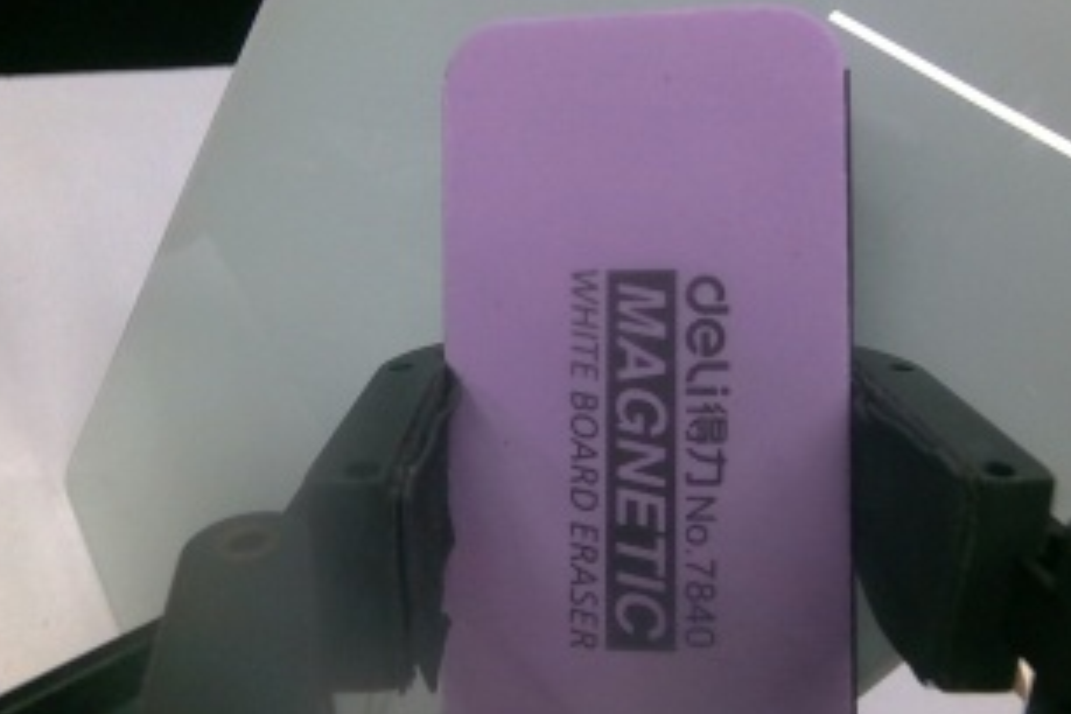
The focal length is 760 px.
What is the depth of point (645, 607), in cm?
8.3
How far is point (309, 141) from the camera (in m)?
0.193
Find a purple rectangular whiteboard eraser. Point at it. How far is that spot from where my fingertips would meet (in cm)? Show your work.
Where the fingertips would meet: pixel (633, 400), depth ≈ 11.2 cm
Purple rectangular whiteboard eraser: pixel (649, 327), depth ≈ 8.4 cm
Forward = object depth - fingertip depth = 8.4 - 11.2 = -2.8 cm
Right of the fingertips ≈ 0.0 cm
Down from the fingertips ≈ -1.0 cm
Distance = √(forward² + right² + down²) = √((-2.8)² + 0.0² + (-1.0)²) = 3.0 cm
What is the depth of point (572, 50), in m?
0.087
